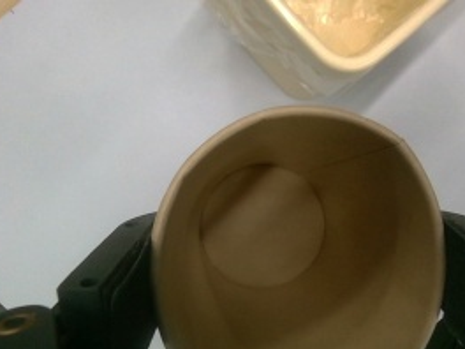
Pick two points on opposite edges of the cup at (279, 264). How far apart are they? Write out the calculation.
Actual size ~ 6.1 cm
Opposite edges: (152, 264), (442, 264)
Size in pixels = 442 - 152 = 290 px
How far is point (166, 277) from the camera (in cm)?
8.0
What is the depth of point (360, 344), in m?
0.089
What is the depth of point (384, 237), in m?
0.100
